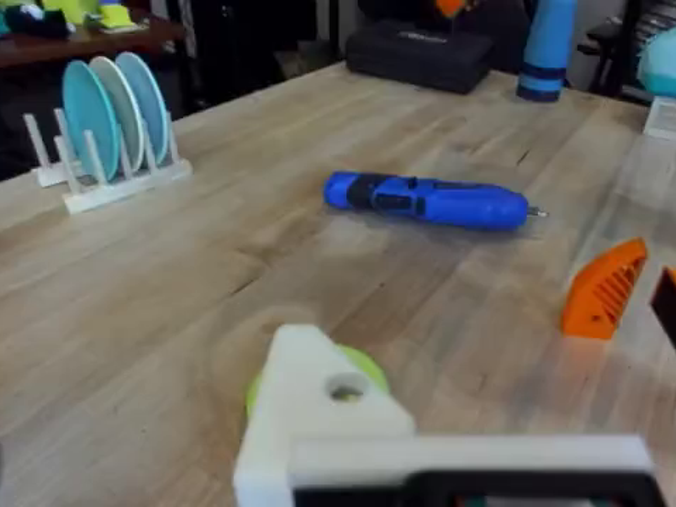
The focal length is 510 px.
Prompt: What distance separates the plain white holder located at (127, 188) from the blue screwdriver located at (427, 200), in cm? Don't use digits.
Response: Thirty-one centimetres.

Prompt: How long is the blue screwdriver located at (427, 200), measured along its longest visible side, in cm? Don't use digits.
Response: Twenty-three centimetres.

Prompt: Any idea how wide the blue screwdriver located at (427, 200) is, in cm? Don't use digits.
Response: Four centimetres.

